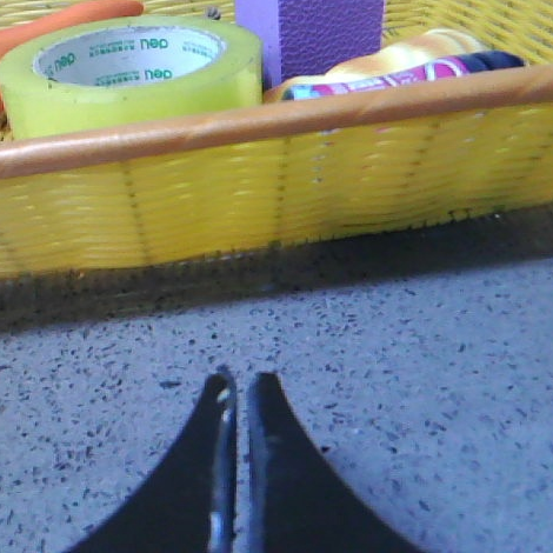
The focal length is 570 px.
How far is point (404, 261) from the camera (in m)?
0.214
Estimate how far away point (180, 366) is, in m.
0.182
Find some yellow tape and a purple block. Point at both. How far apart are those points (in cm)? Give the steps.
Yellow tape: pixel (93, 75), depth ≈ 28.7 cm
Purple block: pixel (310, 30), depth ≈ 29.3 cm
Gap in the image plane ≈ 11.1 cm
Depth gap = 29.3 - 28.7 = 0.6 cm
Distance = √(gap in the image plane² + depth gap²) = √(11.1² + 0.6²) = 11.1 cm
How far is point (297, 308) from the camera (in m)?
0.198
